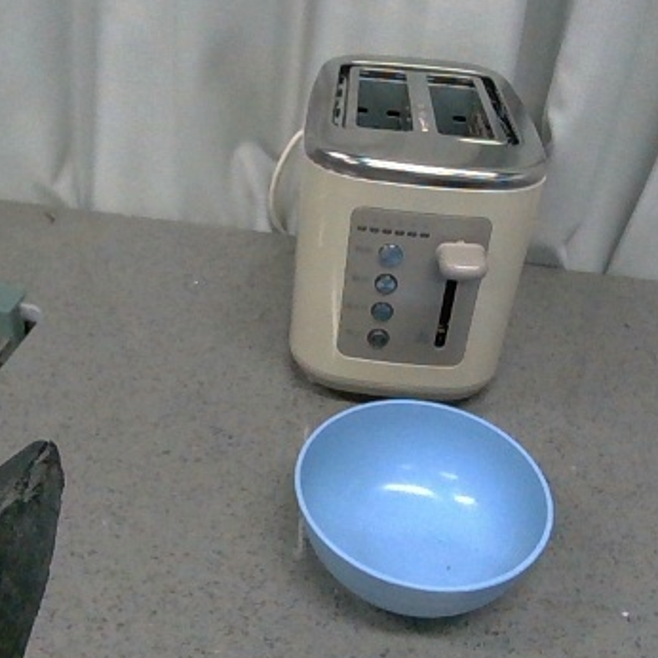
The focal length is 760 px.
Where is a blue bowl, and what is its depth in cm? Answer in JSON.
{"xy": [423, 504], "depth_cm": 45.7}
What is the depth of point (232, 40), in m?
0.67
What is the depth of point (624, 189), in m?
0.69
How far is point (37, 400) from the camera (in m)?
0.53
